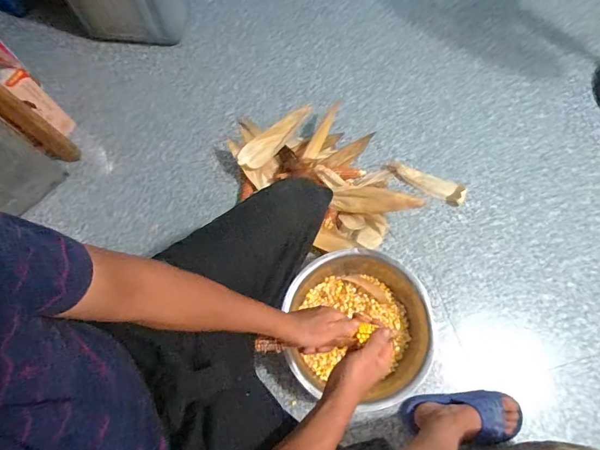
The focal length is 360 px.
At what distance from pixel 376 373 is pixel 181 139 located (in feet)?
2.786

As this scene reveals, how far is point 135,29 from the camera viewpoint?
1210mm

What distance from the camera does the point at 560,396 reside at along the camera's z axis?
82.2 cm

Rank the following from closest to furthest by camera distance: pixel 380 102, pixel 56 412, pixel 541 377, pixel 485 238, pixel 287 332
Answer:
pixel 56 412 → pixel 287 332 → pixel 541 377 → pixel 485 238 → pixel 380 102

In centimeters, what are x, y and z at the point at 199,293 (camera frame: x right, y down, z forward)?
(-12.8, 8.6, 45.7)

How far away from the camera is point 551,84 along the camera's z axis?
3.562ft

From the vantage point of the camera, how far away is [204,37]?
3.895ft

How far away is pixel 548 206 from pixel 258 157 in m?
0.792

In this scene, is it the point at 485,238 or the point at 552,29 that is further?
the point at 552,29

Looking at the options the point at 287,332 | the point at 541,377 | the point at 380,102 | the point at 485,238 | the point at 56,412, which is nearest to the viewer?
the point at 56,412

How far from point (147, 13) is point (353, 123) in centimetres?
72.8

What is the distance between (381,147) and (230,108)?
466mm

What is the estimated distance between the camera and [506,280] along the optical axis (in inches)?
35.98

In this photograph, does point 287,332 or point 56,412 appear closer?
point 56,412

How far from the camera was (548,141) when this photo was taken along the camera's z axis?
1.038 m

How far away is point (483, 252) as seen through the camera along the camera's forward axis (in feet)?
3.083

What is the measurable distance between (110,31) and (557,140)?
140.7cm

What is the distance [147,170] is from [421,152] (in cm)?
78.8

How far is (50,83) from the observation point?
106.6 cm

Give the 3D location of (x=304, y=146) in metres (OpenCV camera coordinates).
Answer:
(0.012, -0.223, 1.031)

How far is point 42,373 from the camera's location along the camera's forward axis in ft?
0.934

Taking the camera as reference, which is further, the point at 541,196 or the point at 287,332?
the point at 541,196

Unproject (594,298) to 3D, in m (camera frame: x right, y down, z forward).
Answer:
(0.726, 0.182, 0.890)
